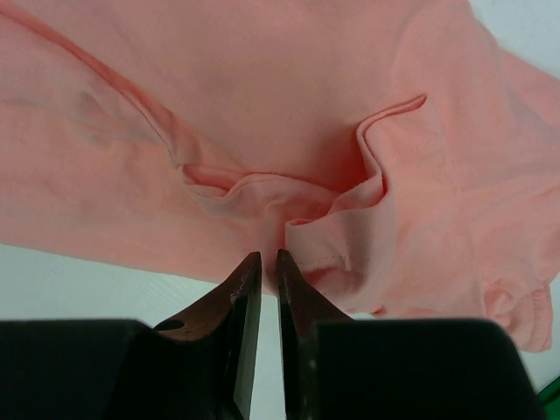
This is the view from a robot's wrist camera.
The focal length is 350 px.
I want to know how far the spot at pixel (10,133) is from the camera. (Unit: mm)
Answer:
I'd estimate 141 mm.
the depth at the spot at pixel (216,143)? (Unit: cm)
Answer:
Around 14.7 cm.
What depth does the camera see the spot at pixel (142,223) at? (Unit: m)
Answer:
Its depth is about 0.171 m.
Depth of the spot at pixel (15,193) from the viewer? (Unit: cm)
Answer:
Somewhere near 15.3 cm.
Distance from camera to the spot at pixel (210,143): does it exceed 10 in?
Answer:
no
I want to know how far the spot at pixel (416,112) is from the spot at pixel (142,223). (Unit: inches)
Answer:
I'd say 5.4 in.
